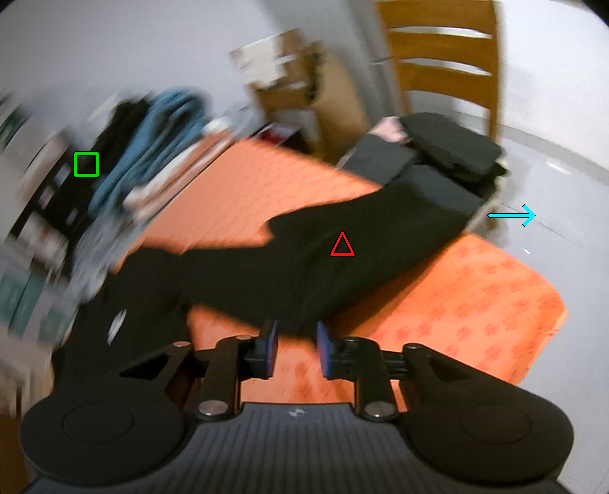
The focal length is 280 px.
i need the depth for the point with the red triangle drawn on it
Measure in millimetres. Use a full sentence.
Measured from the camera, the point with the red triangle drawn on it is 250 mm away.
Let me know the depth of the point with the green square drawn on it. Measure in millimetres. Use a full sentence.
The distance between the camera and the point with the green square drawn on it comes out to 460 mm.
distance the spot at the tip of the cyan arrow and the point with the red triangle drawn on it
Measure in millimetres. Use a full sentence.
Taking depth into account, the spot at the tip of the cyan arrow and the point with the red triangle drawn on it are 1191 mm apart.
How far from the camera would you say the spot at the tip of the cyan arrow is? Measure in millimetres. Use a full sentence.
Relative to the camera, the spot at the tip of the cyan arrow sits at a depth of 899 mm.
